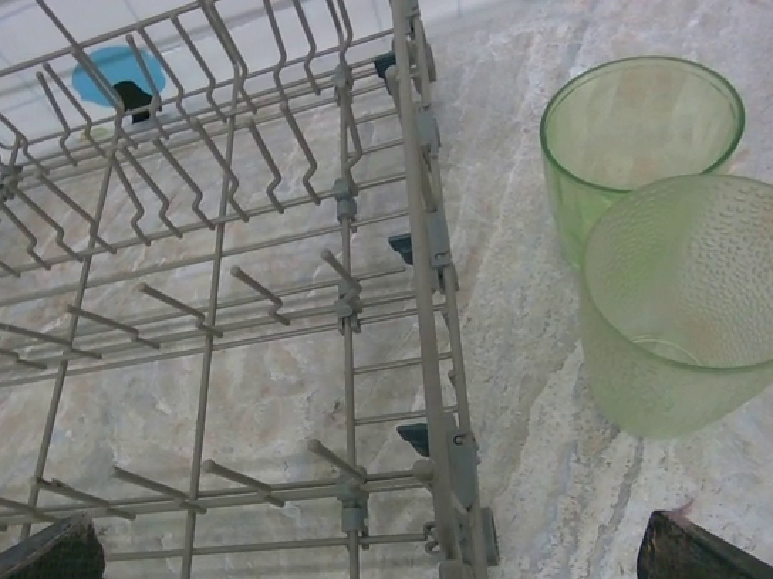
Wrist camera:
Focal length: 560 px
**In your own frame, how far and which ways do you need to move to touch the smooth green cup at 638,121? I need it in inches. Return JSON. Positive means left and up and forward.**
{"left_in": -5.6, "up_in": 2.0, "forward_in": 9.4}

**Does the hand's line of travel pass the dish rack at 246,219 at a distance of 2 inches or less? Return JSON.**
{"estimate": false}

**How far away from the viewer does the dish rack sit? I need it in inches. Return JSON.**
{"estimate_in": 16.4}

